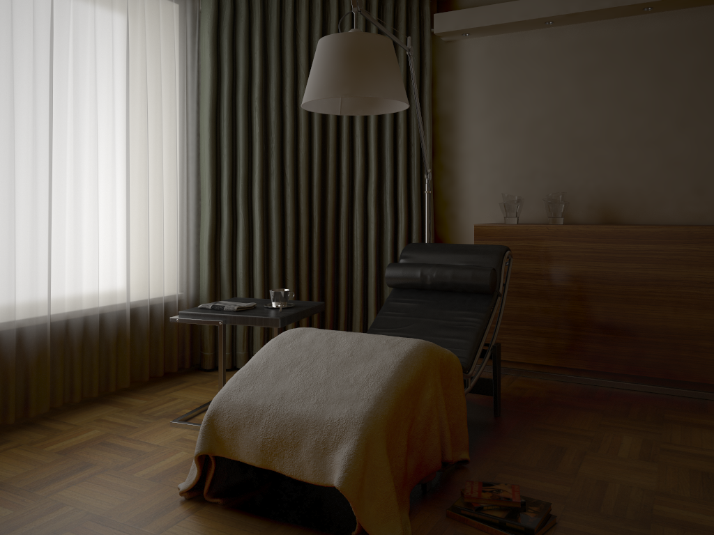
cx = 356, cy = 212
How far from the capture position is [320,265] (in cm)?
397

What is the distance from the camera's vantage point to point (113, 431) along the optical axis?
273cm

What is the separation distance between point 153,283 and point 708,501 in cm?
279

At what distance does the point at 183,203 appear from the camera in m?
3.69

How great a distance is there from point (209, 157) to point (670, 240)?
8.63ft

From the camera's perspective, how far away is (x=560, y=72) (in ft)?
13.0

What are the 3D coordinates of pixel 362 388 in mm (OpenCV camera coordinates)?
(19, 553, 1932)

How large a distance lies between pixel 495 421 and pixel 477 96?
223cm

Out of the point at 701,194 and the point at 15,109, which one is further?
the point at 701,194

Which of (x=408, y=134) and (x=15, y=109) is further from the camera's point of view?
(x=408, y=134)

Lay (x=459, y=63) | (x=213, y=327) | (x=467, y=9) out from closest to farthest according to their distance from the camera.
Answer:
(x=213, y=327) < (x=467, y=9) < (x=459, y=63)

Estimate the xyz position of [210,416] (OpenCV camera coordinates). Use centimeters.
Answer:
(-48, 67, 201)

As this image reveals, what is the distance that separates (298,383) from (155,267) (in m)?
1.77

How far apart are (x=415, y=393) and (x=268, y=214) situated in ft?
6.68

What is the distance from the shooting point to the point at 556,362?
11.6ft

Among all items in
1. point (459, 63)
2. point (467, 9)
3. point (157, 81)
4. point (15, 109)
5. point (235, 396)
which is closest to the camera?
point (235, 396)

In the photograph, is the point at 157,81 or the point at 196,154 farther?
the point at 196,154

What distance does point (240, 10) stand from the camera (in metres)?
3.76

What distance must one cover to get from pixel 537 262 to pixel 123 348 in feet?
7.72

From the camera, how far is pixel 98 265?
10.2 ft

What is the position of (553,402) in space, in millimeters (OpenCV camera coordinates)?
(1002, 972, 3133)

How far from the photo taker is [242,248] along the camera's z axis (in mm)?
3754

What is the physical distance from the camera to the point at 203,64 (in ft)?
12.3
